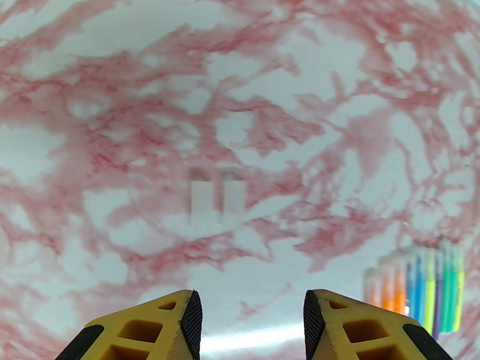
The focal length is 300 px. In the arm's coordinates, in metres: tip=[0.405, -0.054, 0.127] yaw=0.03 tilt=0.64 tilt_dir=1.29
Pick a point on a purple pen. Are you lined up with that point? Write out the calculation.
Purple pen: pixel (439, 254)
Spot straight below the gripper: (199, 241)
Error right in the picture ~ 0.252 m
Error up in the picture ~ -0.041 m
Picture right, in the arm's axes = (cos(yaw), sin(yaw)) = (cos(0.03), sin(0.03)) = (1.000, 0.030)
Picture up, in the arm's axes = (-sin(yaw), cos(yaw)) = (-0.030, 1.000)
Move = error right * picture right + error up * picture up = 0.252 * (1.000, 0.030) + (-0.041) * (-0.030, 1.000) = (0.253, -0.033) m
Goal = tip + move = (0.405, -0.054) + (0.253, -0.033) = (0.658, -0.087) m
Distance to move = sqrt(0.253**2 + (-0.033)**2) = 0.255 m
Lined up (within 0.02 m)? 0.255 >= 0.02, so no
